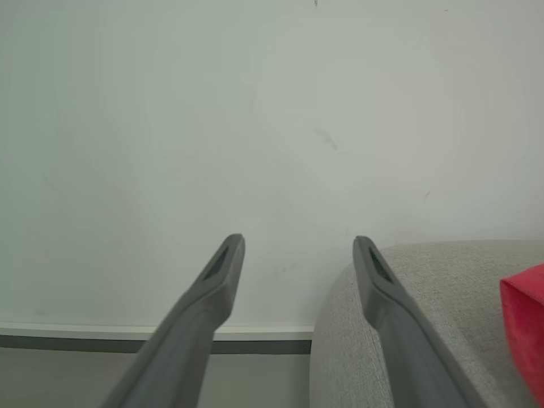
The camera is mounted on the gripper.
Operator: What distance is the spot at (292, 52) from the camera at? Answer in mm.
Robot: 363mm
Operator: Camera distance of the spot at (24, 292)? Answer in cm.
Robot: 54.6cm
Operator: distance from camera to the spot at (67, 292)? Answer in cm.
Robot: 54.0cm
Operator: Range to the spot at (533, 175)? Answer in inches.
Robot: 15.1in
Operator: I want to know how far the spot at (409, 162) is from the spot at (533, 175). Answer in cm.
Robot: 20.1cm
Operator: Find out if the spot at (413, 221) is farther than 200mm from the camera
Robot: yes
